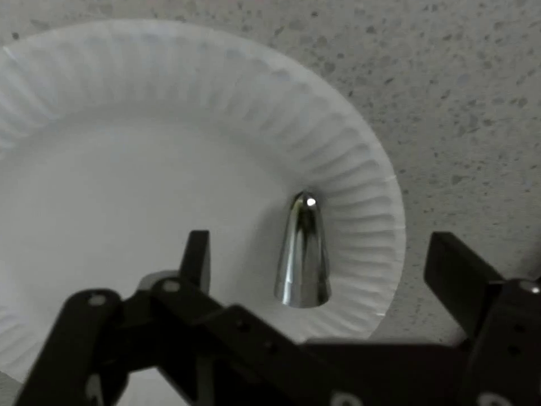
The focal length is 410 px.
Input: Say whether the spot at pixel [316, 162] is located less than 35 cm from the camera that shot this. Yes or no?
Output: Yes
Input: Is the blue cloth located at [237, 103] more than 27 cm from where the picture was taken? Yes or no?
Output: I don't see the blue cloth anywhere in the frame.
Input: Where along the depth axis is the plate located at [112, 186], counting from the camera? Answer in a sentence.
Output: I'd estimate 17.5 cm.
